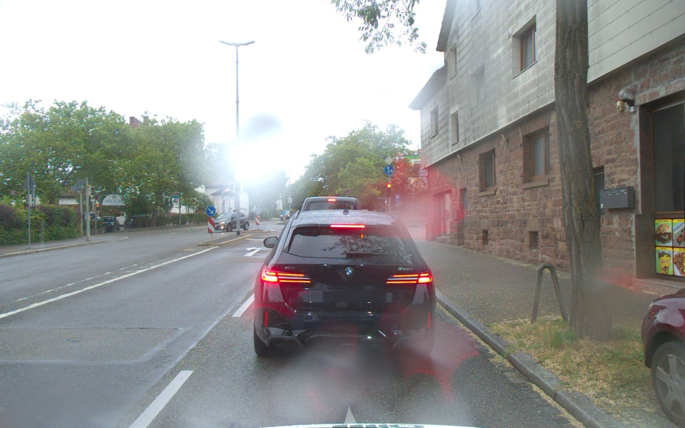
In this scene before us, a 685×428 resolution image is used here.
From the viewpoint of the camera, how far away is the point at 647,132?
982 centimetres

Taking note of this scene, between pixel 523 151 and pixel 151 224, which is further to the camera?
pixel 151 224

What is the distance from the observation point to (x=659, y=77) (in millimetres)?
9365

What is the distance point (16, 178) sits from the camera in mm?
49364

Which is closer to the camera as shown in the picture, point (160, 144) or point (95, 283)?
point (95, 283)

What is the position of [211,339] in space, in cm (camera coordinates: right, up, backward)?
(-123, -110, -516)

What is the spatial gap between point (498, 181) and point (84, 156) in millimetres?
45759

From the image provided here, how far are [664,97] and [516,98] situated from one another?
582 centimetres

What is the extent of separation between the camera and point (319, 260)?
210 inches

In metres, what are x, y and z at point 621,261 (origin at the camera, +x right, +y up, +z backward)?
(4.93, -0.88, -10.39)

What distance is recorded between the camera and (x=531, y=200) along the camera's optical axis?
14.7m

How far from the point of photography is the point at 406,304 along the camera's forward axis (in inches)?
208

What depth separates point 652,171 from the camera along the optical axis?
979 cm

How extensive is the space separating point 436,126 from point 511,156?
9.33 metres

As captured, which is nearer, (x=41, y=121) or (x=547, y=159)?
(x=547, y=159)

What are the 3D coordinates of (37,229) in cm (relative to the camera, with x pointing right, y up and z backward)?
(-1582, -90, -2939)

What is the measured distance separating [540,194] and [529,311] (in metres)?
6.86

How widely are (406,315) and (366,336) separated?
422 mm

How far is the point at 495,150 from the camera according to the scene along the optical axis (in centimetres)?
1816

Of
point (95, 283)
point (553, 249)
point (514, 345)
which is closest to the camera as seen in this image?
point (514, 345)

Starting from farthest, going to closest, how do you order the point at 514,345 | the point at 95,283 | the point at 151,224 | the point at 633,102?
the point at 151,224, the point at 95,283, the point at 633,102, the point at 514,345

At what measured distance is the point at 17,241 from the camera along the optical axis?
1075 inches

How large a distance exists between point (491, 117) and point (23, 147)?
48910 mm
